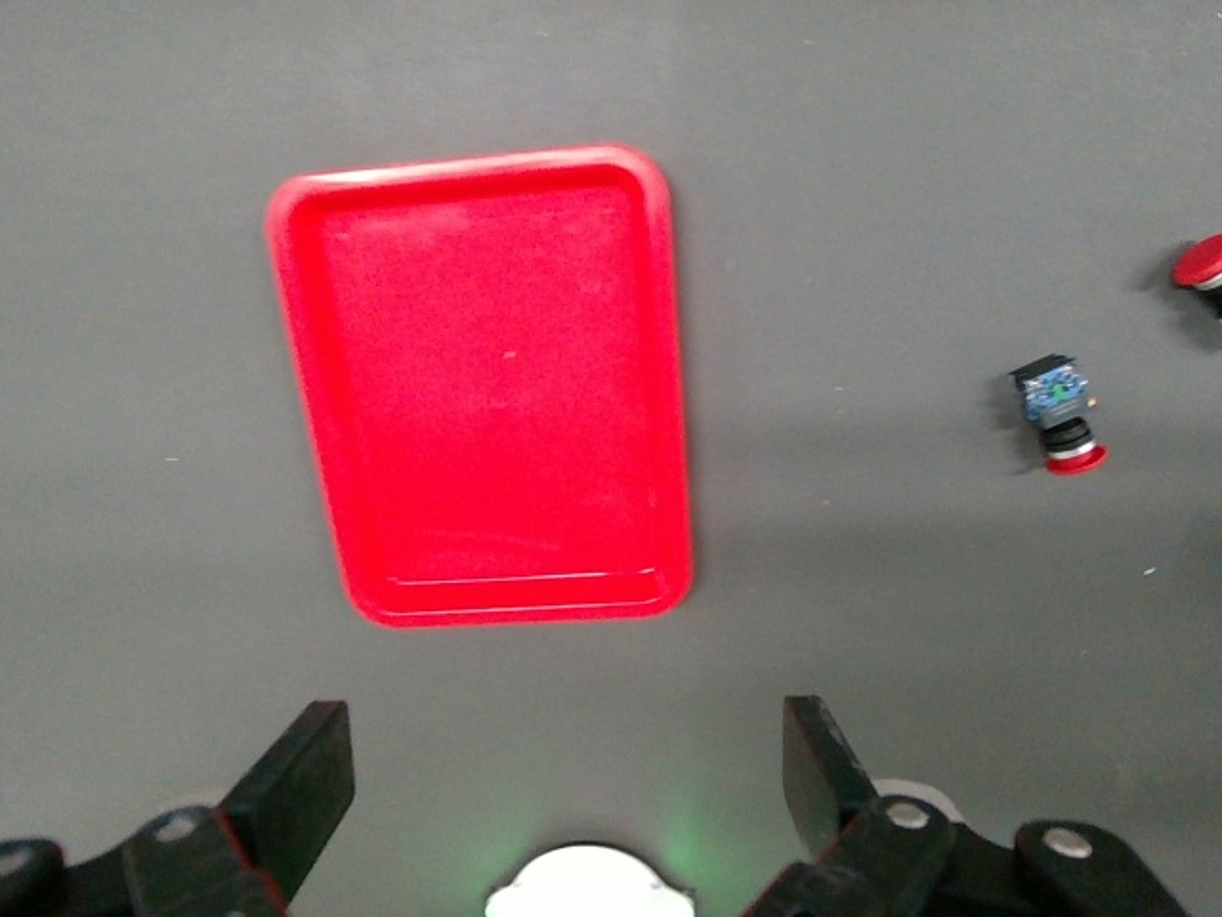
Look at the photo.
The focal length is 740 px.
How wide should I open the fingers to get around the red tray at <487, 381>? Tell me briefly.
Approximately 10.6 inches.
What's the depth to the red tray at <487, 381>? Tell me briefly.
Close to 21.2 inches.
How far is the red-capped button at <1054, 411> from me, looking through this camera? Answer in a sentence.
Its depth is about 19.6 inches.
